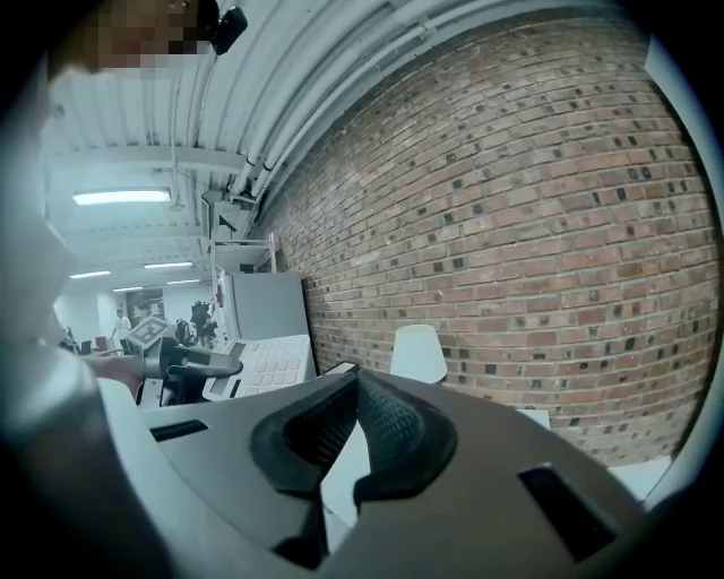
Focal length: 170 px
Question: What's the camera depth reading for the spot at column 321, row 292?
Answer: 122.4cm.

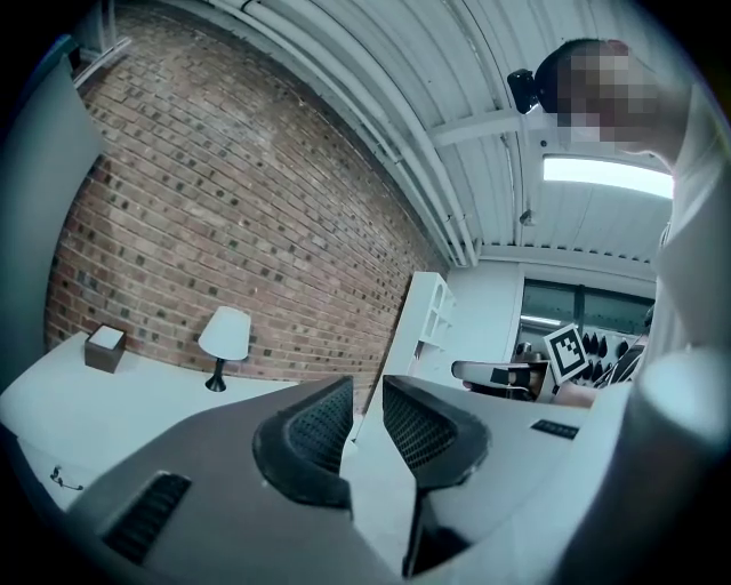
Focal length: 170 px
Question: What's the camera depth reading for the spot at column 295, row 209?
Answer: 86.7cm.

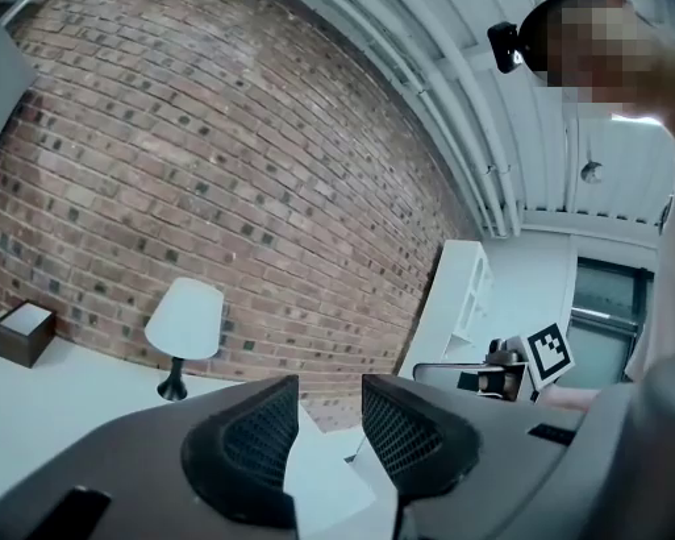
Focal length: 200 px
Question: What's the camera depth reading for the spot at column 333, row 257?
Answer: 89.6cm.

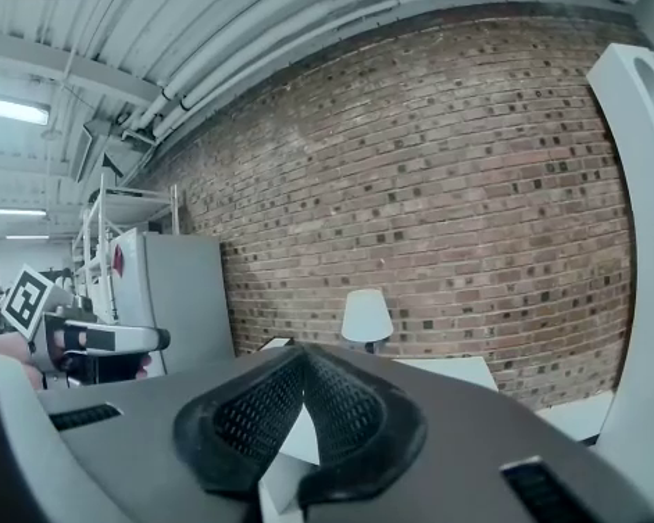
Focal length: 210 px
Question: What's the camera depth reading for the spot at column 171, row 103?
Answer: 119.4cm.

